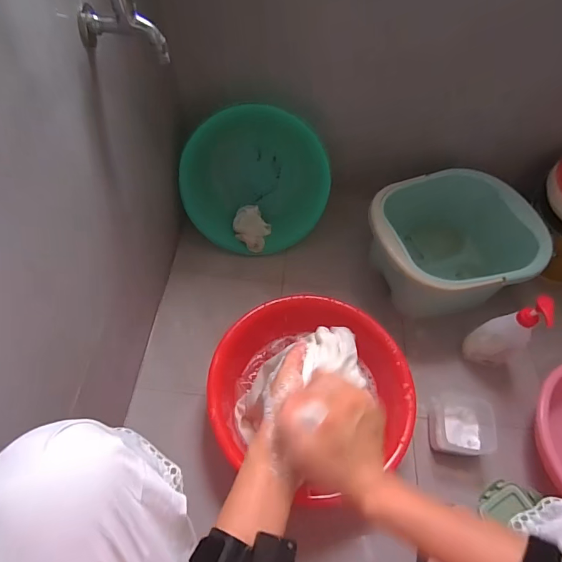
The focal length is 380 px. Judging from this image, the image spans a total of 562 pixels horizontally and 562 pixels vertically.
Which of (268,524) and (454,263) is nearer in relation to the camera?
(268,524)

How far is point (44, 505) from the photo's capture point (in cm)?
26.0

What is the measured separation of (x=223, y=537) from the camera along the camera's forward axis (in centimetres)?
31.5

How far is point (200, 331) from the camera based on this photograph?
91.3 cm

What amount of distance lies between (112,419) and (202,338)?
26.1 centimetres

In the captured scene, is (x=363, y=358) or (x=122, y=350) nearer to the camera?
(x=122, y=350)

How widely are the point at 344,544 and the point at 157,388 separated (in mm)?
473

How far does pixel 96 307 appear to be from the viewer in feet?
1.959

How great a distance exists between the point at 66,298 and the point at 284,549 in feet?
1.344

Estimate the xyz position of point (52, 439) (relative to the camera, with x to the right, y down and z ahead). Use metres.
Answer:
(-0.176, 0.122, 0.294)

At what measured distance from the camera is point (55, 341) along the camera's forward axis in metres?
0.503

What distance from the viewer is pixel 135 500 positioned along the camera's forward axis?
0.309 m

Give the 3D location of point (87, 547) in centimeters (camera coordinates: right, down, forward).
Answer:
(-13.5, 18.6, 26.6)

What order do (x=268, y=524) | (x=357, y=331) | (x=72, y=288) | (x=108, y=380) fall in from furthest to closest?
(x=357, y=331) → (x=108, y=380) → (x=72, y=288) → (x=268, y=524)

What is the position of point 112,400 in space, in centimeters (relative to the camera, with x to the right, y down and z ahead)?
(-30.8, 21.9, 69.9)

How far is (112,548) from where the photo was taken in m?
0.280

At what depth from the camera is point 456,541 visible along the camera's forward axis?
0.293m

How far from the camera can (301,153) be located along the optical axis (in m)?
0.934

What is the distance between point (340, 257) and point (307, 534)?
2.002ft

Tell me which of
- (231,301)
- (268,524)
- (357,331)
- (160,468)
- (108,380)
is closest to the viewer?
(268,524)

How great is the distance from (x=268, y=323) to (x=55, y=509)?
554 mm

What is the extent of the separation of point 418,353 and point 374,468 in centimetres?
60.6
